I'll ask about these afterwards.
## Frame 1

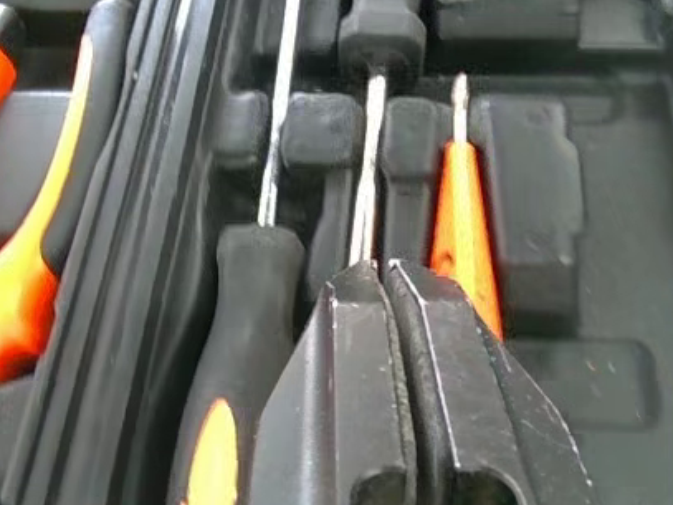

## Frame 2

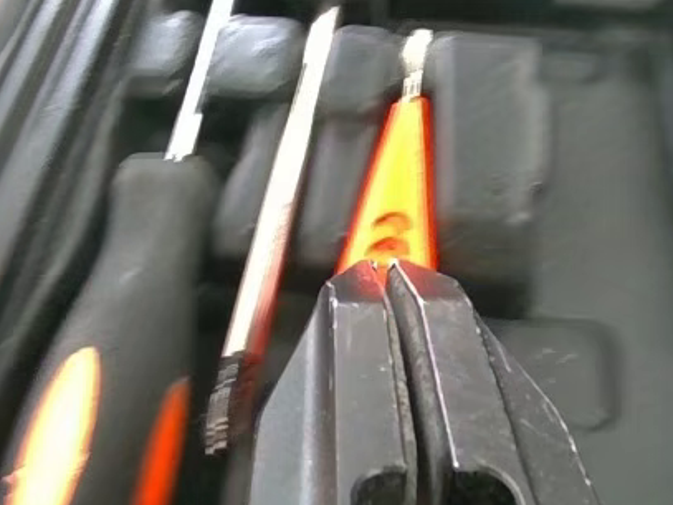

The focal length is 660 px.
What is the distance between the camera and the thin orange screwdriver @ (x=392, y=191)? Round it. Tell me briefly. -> Roughly 11 centimeters.
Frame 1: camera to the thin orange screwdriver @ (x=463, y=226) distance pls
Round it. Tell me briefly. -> About 13 centimeters from the camera.
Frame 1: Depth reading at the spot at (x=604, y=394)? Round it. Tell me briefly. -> I'd say 13 centimeters.
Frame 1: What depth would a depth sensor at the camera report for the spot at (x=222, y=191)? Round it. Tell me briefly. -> Somewhere near 15 centimeters.
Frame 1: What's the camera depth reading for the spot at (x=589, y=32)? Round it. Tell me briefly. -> 16 centimeters from the camera.
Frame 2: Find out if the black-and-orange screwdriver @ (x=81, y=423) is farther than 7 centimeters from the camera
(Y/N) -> Y
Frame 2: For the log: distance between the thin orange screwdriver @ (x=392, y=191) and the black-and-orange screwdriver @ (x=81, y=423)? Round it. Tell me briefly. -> ~6 centimeters
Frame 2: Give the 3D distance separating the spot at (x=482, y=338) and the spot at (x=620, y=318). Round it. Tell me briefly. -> approx 3 centimeters
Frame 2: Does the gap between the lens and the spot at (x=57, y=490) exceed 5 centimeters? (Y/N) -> Y
